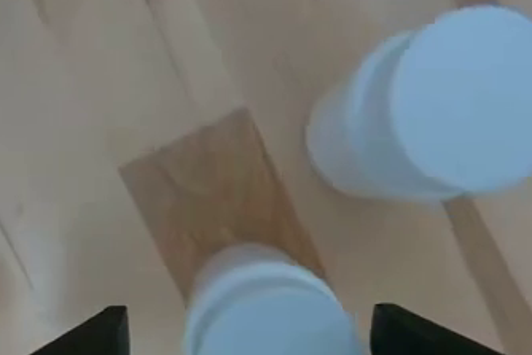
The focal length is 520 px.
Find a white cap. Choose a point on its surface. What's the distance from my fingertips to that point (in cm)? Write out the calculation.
Where the fingertips would meet: pixel (257, 329), depth ≈ 11.0 cm
White cap: pixel (483, 81), depth ≈ 9.7 cm
Ahead = object depth - fingertip depth = 9.7 - 11.0 = -1.3 cm
Right of the fingertips ≈ 4.2 cm
Down from the fingertips ≈ -4.9 cm
Total distance = sqrt(ahead^2 + right^2 + down^2) = sqrt((-1.3)^2 + 4.2^2 + (-4.9)^2) = 6.6 cm
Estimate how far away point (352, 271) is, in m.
0.171
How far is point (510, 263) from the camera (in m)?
0.171
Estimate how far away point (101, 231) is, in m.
0.170
